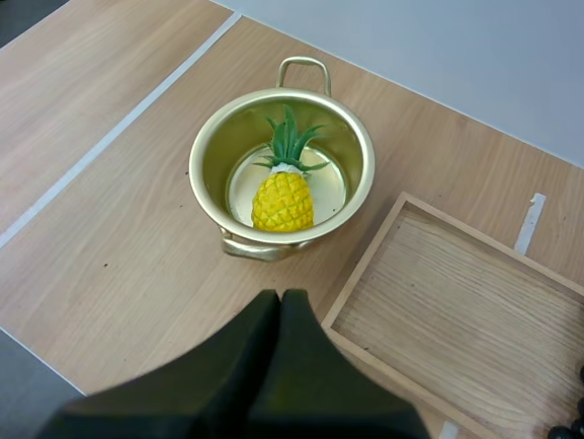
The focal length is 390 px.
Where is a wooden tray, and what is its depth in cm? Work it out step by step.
Location: (476, 307)
Edges: (430, 404), (512, 250)
Apparent span = √((512 - 430)² + (404 - 250)²) = 174 px
Physical span ≈ 15.7 cm
Distance from the camera = focal length × physical span / apparent span = 390 × 15.7 / 174 = 35.2 cm
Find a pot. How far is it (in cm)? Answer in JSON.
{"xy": [364, 169], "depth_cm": 34.9}
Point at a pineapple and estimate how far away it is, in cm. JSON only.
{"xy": [281, 201], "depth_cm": 34.5}
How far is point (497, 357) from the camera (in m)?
0.337
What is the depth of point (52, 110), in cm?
45.8
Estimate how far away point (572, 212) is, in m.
0.414
